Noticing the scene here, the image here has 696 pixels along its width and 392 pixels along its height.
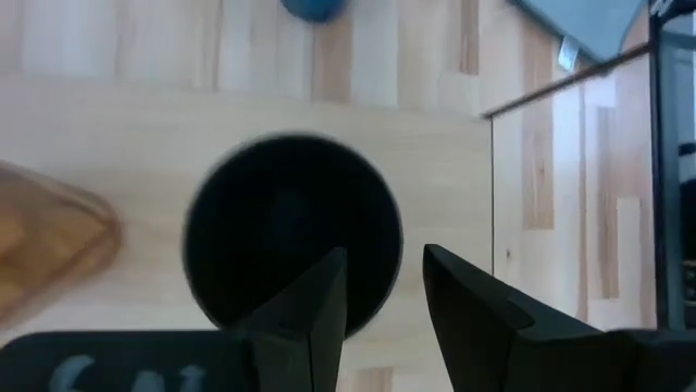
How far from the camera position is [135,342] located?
0.04 m

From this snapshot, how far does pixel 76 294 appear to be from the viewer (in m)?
0.21

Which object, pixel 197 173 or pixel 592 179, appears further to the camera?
pixel 592 179

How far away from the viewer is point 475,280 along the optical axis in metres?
0.08

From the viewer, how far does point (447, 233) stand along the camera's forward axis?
27.5 cm

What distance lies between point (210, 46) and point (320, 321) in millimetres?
281

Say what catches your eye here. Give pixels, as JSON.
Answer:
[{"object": "black cup", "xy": [291, 231]}]

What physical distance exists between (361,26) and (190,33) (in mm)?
143

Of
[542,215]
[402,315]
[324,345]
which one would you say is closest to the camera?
[324,345]

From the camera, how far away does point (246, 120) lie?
0.783 feet

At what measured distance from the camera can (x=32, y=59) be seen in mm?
248

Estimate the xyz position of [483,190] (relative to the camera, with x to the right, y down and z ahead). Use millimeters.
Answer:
(107, -8, 285)

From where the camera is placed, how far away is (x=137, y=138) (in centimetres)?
22.0

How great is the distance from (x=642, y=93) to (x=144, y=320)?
21.11 inches

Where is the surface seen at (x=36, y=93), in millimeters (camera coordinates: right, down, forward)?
(-188, -64, 208)

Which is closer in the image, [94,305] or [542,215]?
[94,305]

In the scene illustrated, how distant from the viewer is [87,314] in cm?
21.0

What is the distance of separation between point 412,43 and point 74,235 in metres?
0.30
